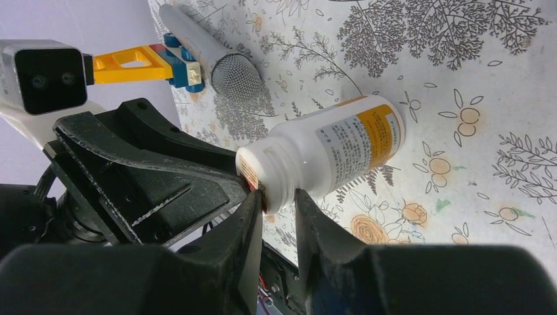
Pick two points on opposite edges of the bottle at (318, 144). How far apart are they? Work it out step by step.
True size ≈ 4.6 cm
Opposite edges: (308, 114), (334, 190)
Apparent size = √((334 − 308)² + (190 − 114)²) = 80 px
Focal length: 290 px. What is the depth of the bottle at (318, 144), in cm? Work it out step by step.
Depth = focal length × true size ÷ apparent size = 290 × 4.6 ÷ 80 = 16.7 cm
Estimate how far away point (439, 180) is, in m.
0.182
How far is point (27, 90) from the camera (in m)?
0.177
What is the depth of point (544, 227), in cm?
14.5
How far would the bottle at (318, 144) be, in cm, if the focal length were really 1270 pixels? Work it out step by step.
Depth = focal length × true size ÷ apparent size = 1270 × 4.6 ÷ 80 = 73.0 cm
